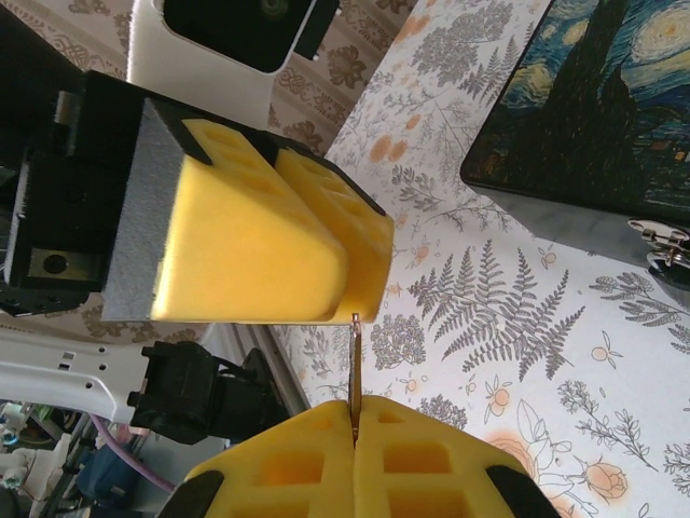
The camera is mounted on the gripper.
Please tell me the depth of the spot at pixel (404, 399) as seen from the camera.
Options: 25.9 inches | 13.3 inches
Answer:
13.3 inches
Check whether the distance from the camera to the spot at pixel (57, 267) is below 2 inches.
Options: Yes | No
Answer:
No
Depth ordering question: the spot at pixel (340, 234) in front of the spot at pixel (629, 484) relative to the camera?
Options: Yes | No
Answer:
Yes
Is the spot at pixel (375, 118) less than 52 inches out from the lens?
Options: No | Yes
Answer:
Yes
